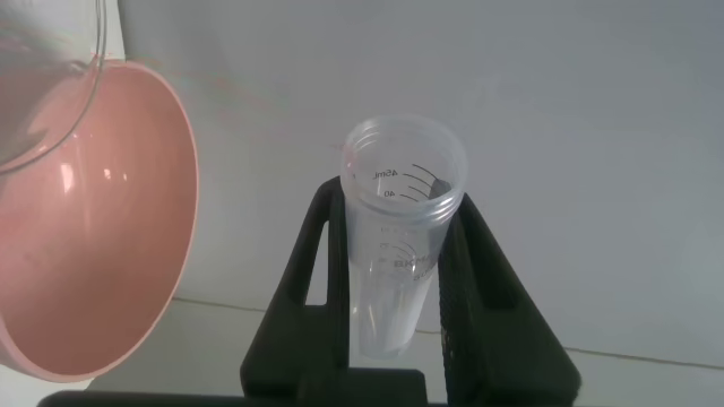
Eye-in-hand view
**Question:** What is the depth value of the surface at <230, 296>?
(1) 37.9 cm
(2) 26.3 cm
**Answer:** (1)

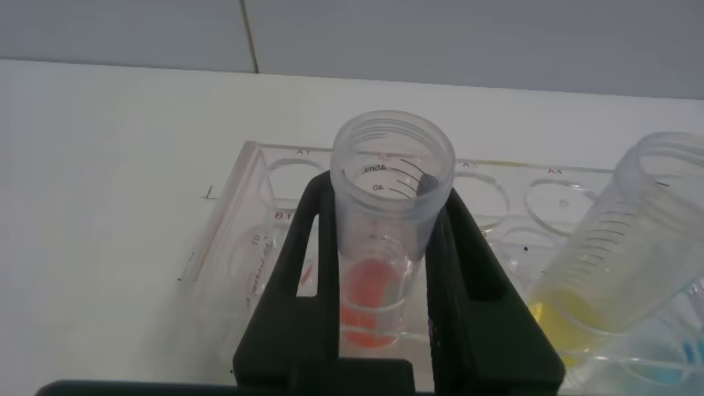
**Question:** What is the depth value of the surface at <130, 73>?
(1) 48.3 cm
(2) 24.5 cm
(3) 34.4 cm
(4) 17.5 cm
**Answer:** (3)

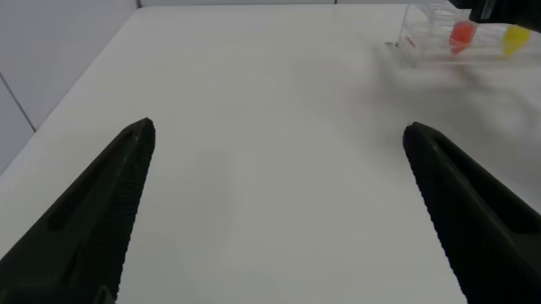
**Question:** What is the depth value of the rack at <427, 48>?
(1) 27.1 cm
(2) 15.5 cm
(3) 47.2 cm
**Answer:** (3)

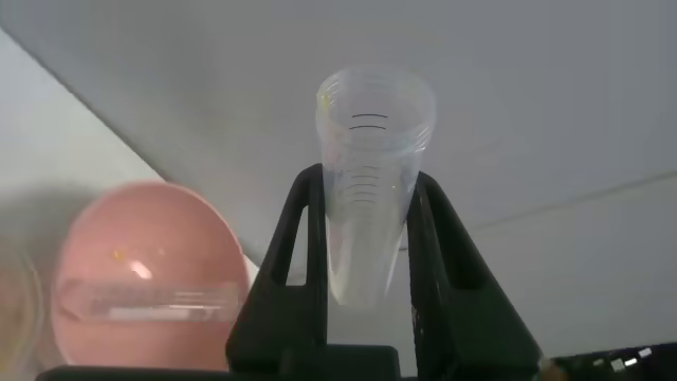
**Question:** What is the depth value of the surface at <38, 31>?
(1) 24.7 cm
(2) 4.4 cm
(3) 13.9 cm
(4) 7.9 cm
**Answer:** (1)

